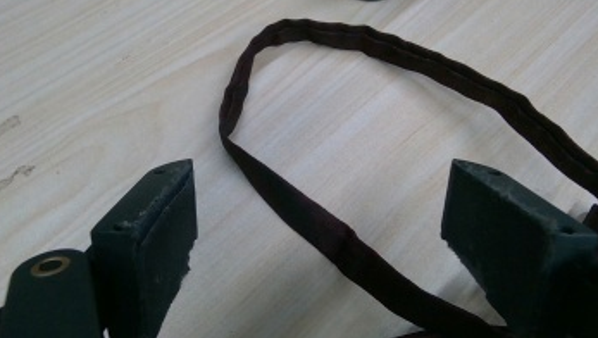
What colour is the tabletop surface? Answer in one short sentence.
The surface is a pale, whitish wood colour.
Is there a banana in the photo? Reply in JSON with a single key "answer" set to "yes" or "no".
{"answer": "no"}
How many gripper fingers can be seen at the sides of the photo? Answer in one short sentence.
Two gripper fingers can be seen.
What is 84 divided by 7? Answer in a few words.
It is 12.
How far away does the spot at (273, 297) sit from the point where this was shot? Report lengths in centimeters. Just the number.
13.7
